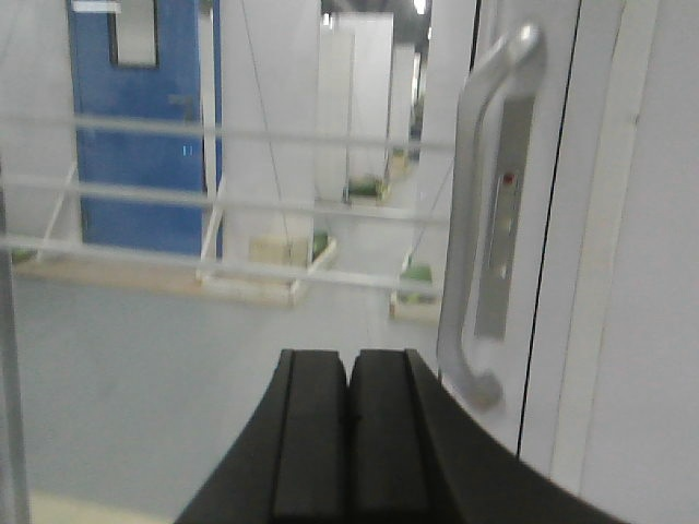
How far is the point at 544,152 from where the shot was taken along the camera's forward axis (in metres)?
0.482

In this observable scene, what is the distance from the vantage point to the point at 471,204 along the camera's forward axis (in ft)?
1.482

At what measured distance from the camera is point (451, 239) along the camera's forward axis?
18.25 inches

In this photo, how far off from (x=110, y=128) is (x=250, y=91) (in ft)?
0.528

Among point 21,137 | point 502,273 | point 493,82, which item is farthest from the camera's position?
point 21,137

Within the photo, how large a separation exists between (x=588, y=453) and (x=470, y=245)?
26.5 cm

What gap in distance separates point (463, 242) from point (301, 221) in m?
0.174

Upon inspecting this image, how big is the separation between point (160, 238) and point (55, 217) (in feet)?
0.430

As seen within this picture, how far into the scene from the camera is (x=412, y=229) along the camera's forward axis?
20.97 inches

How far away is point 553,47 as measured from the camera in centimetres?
46.4

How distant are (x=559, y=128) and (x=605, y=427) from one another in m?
0.297

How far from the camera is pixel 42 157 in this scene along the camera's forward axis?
0.604 m

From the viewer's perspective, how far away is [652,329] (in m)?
0.509

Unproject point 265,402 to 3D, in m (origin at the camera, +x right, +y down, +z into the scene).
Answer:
(-0.015, 0.028, 0.098)

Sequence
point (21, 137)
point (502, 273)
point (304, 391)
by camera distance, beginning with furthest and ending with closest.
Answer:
point (21, 137), point (502, 273), point (304, 391)

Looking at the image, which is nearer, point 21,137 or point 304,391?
point 304,391

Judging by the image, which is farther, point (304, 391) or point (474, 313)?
point (474, 313)

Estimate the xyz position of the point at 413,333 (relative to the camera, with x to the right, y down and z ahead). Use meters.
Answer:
(0.067, 0.091, 0.560)

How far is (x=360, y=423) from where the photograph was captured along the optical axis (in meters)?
0.092

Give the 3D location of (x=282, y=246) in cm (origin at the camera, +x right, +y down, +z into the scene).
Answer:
(-6.9, 0.1, 56.3)

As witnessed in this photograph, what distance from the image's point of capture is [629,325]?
1.678 ft

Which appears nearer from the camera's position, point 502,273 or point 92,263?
point 502,273

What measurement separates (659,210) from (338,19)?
34.1cm
